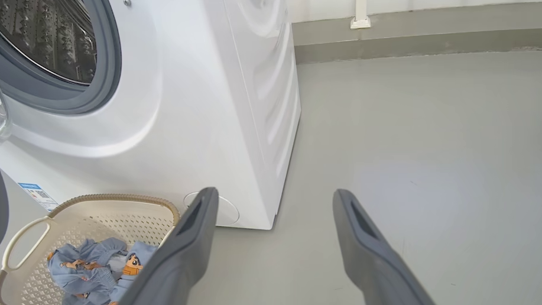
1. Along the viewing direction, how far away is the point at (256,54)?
Maybe 0.423 meters.
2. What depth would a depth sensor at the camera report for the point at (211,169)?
Close to 0.442 meters.
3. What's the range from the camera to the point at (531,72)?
That's 0.754 meters.
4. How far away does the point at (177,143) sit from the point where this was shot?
The point at (177,143) sits about 0.419 meters away.
